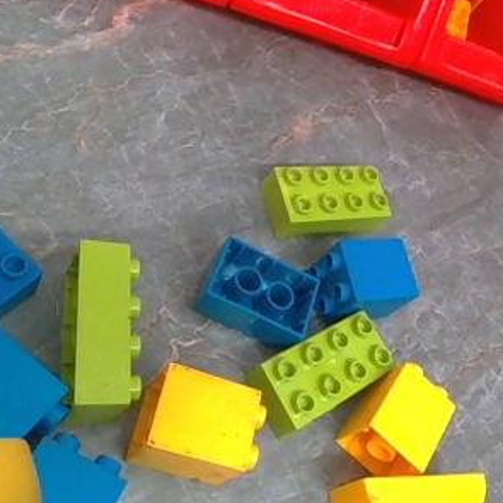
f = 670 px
- the yellow square brick at (x=198, y=423) est. width: 0.044 meters
- the narrow lime green brick at (x=328, y=369) → the yellow square brick at (x=198, y=423) length: 0.070 meters
- distant one of the yellow square brick at (x=198, y=423), the narrow lime green brick at (x=328, y=369): the narrow lime green brick
